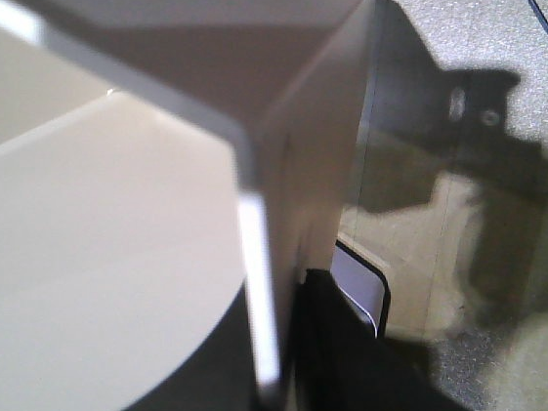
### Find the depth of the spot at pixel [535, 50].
Roughly 593 millimeters

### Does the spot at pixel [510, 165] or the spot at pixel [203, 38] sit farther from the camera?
The spot at pixel [510, 165]

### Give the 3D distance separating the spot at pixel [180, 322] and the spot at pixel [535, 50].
Roughly 569 millimeters

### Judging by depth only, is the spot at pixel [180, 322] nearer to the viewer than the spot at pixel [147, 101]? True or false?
False

